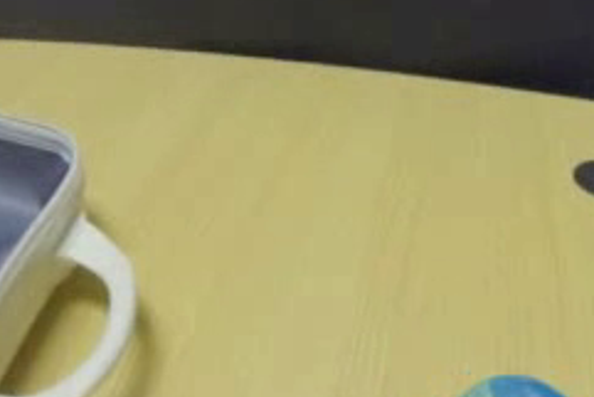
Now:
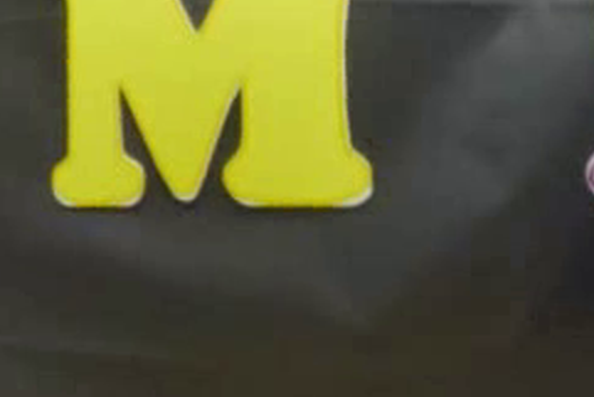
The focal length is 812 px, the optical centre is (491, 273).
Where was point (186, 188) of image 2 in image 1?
out of view
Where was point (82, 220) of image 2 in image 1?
out of view
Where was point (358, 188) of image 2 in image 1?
out of view
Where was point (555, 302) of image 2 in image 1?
out of view
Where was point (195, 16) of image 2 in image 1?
out of view
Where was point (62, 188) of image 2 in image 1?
out of view
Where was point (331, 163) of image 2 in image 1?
out of view
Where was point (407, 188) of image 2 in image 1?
out of view
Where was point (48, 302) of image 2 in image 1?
out of view
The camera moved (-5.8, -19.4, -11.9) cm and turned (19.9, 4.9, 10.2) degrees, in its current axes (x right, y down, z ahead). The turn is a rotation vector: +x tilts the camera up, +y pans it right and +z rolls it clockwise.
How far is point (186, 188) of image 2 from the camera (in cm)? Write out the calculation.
In image 1: out of view, so can't triangulate
Depth by eye ≈ 70.4 cm
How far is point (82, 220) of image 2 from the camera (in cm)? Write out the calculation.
In image 1: out of view, so can't triangulate
Depth by eye ≈ 70.7 cm
